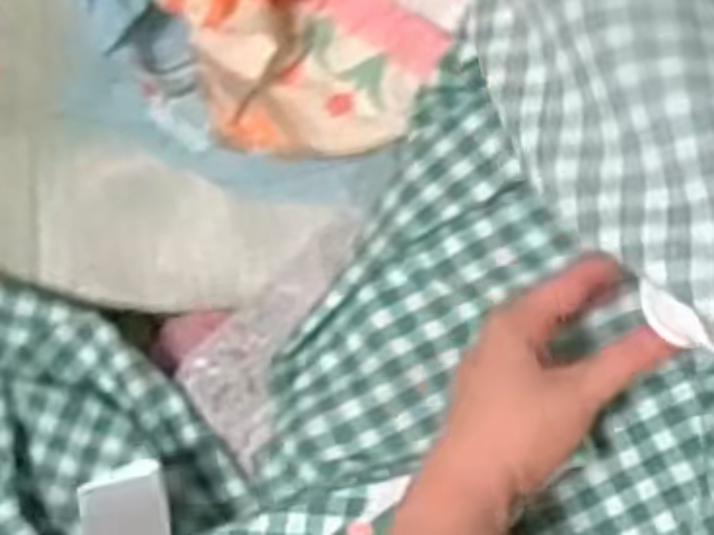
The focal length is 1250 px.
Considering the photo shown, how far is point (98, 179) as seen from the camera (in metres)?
0.789

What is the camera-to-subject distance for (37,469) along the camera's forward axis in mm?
710

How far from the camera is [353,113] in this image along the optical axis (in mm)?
731

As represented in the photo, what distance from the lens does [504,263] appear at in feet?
2.120

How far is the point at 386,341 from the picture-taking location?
0.652m

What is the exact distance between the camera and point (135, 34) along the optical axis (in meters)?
0.729

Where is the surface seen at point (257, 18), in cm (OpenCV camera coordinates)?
(-5.2, -13.7, 70.2)

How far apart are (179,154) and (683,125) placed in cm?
37.2

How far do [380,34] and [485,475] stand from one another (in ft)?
1.069

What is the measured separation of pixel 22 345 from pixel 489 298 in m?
0.286

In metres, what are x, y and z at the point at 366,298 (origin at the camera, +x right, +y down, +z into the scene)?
(0.007, 0.017, 0.667)

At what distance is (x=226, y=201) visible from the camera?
79.2 cm

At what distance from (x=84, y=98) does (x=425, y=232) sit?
253 millimetres

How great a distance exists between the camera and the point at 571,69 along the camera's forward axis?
55.9cm

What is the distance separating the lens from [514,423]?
52.4 centimetres

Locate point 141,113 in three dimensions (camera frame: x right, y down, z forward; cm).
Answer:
(-12.9, -9.3, 78.2)

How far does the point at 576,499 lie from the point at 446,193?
17.0 centimetres
